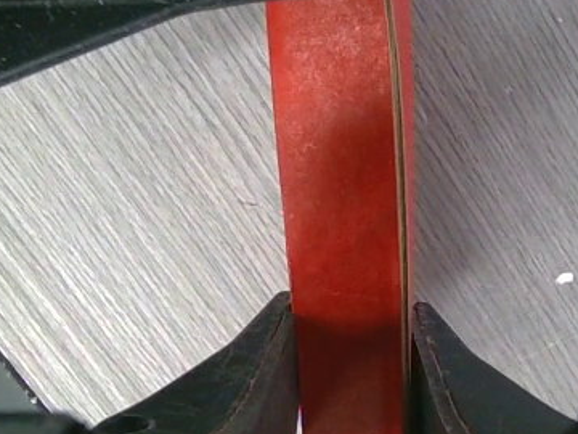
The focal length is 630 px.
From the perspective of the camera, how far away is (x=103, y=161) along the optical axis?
215 mm

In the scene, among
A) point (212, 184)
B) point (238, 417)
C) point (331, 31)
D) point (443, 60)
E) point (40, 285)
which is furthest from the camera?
point (40, 285)

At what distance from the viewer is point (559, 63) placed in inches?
6.78

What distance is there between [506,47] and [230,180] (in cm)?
9.4

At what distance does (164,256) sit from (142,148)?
3.7cm

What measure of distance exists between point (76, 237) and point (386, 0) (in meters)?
0.16

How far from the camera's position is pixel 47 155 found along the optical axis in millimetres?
220

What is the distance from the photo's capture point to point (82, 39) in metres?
0.10

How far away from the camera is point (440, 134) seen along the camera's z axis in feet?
0.61

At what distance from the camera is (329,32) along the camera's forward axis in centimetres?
10.5

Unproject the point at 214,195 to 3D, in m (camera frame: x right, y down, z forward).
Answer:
(-0.024, -0.007, 0.209)

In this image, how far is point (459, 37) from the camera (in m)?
0.18

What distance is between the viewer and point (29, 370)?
246 mm

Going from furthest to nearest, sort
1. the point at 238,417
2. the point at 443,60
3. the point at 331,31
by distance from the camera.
the point at 443,60 > the point at 331,31 > the point at 238,417

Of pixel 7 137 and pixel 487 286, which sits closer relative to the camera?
pixel 487 286

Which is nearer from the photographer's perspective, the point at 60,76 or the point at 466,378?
the point at 466,378

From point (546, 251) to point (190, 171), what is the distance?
0.12 metres

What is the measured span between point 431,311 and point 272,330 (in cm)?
3.5

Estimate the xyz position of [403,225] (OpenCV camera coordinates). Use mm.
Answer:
(21, 2, 112)

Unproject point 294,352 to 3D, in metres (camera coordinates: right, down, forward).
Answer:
(0.001, 0.026, 0.122)

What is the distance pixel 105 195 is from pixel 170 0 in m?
0.13

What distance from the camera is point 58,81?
0.21 meters

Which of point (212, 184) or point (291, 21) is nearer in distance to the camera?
point (291, 21)
